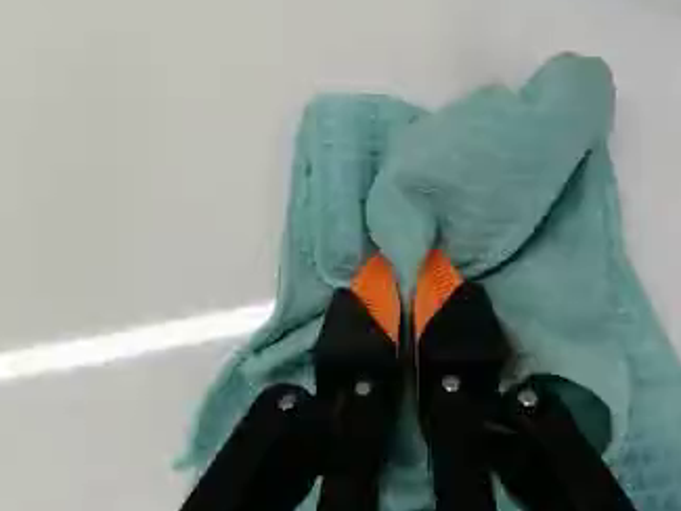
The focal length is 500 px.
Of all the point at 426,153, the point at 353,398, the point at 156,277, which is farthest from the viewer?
the point at 156,277

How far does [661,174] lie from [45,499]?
27.9 cm

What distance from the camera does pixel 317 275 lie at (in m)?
0.177

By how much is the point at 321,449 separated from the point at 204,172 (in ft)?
0.480

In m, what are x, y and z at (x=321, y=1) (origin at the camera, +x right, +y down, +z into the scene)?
(-0.010, -0.134, 0.252)

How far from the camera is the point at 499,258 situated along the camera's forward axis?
168 mm

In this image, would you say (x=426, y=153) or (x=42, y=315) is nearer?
(x=426, y=153)

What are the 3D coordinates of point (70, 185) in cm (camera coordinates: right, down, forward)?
(-12.0, -3.3, 23.9)

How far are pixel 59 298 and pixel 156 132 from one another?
81 mm

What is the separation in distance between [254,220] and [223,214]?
1.4 centimetres

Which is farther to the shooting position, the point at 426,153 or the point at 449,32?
the point at 449,32

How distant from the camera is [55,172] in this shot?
0.794ft

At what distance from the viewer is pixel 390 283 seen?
6.03 inches

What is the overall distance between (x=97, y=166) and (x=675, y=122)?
0.888ft

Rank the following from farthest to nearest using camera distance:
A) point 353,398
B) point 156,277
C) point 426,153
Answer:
point 156,277 > point 426,153 > point 353,398

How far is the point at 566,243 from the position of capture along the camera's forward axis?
172 mm

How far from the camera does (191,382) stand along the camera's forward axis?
8.32 inches

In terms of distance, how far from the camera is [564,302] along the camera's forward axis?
0.534 ft

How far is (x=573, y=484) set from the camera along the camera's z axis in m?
0.104

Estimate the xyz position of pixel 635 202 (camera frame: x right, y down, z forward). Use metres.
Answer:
(0.131, -0.023, 0.208)

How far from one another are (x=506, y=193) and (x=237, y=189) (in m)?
0.120

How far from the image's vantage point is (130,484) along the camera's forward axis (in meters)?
0.205
